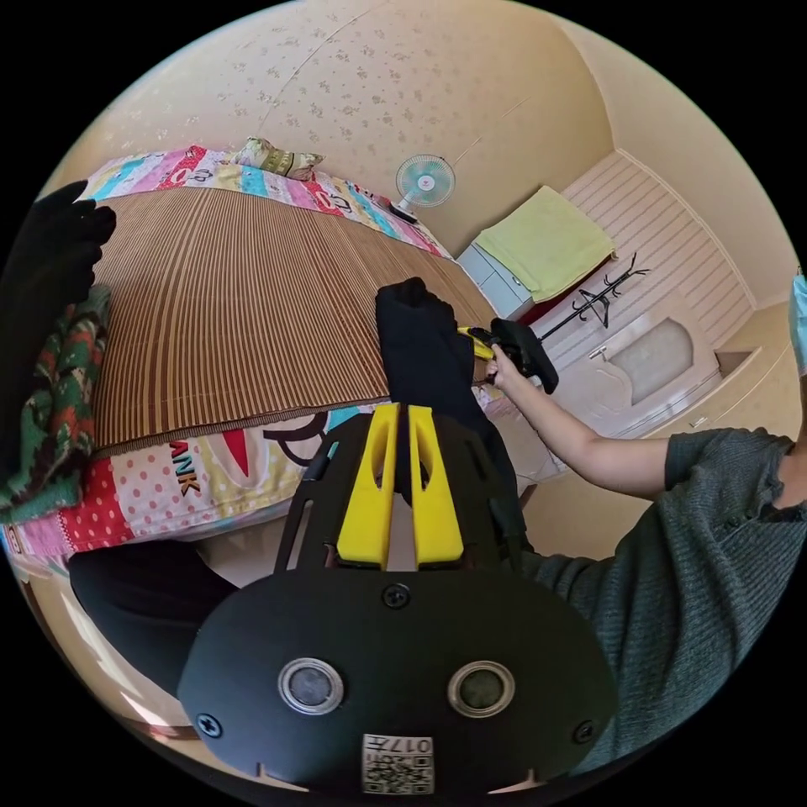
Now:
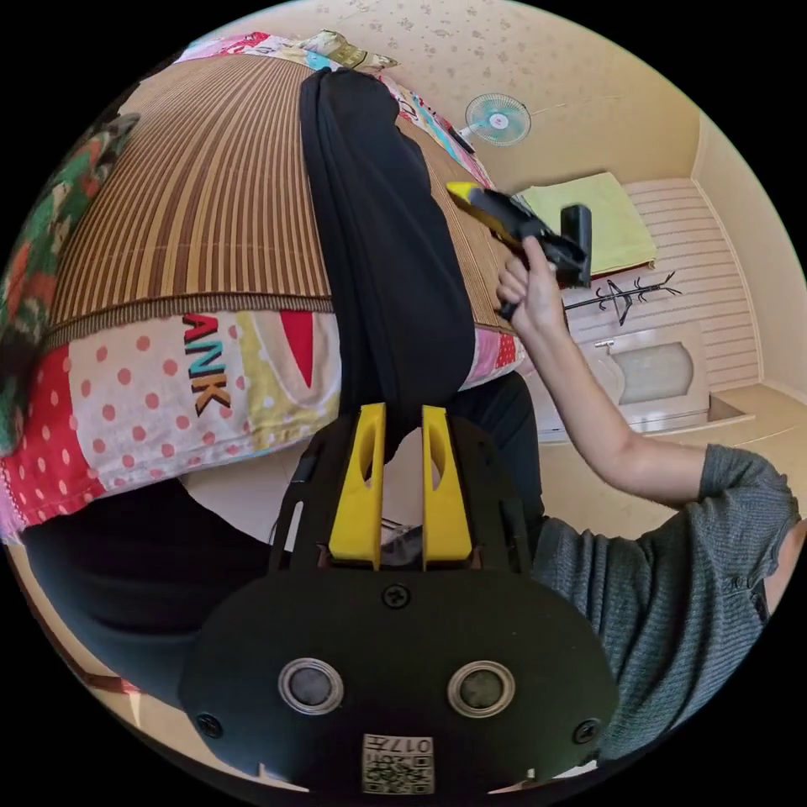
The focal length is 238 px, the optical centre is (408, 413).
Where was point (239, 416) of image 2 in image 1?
[206, 496]
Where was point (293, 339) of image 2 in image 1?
[233, 448]
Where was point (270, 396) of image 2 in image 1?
[223, 484]
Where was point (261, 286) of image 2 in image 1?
[208, 419]
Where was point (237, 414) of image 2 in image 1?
[205, 495]
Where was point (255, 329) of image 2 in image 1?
[209, 446]
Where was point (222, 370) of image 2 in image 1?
[193, 471]
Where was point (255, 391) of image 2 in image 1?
[213, 481]
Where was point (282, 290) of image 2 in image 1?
[221, 419]
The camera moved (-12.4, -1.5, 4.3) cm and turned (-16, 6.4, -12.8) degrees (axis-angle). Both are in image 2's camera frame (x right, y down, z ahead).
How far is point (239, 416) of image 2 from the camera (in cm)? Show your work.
Same point in image 1: (206, 496)
Lens distortion: too large to triangulate
Depth ≈ 11.4 cm
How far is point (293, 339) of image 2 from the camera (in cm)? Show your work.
Same point in image 1: (233, 448)
Lens distortion: too large to triangulate
Depth ≈ 13.1 cm
